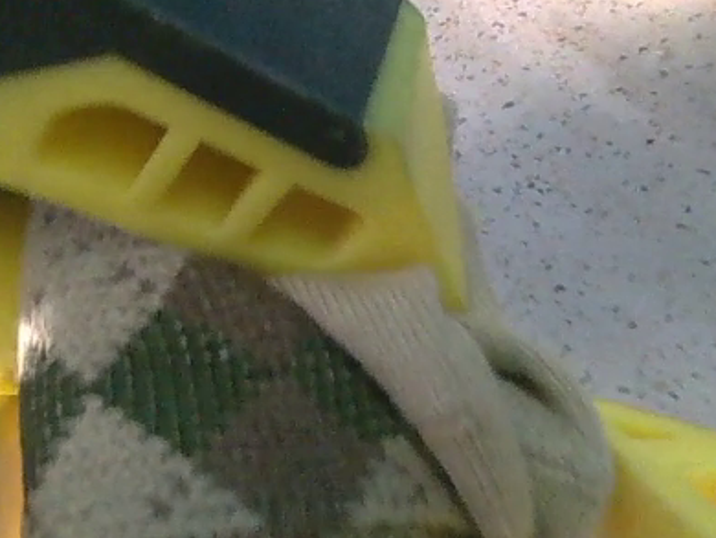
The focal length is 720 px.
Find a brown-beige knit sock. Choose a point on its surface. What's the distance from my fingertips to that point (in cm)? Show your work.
Where the fingertips would meet: pixel (283, 434), depth ≈ 9.3 cm
Brown-beige knit sock: pixel (243, 436), depth ≈ 6.6 cm
Forward = object depth - fingertip depth = 6.6 - 9.3 = -2.7 cm
Right of the fingertips ≈ -0.4 cm
Down from the fingertips ≈ -1.0 cm
Straight-line distance = √(forward² + right² + down²) = √((-2.7)² + (-0.4)² + (-1.0)²) = 2.9 cm
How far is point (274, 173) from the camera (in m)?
0.068
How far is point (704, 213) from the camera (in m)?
0.212
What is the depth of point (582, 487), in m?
0.071
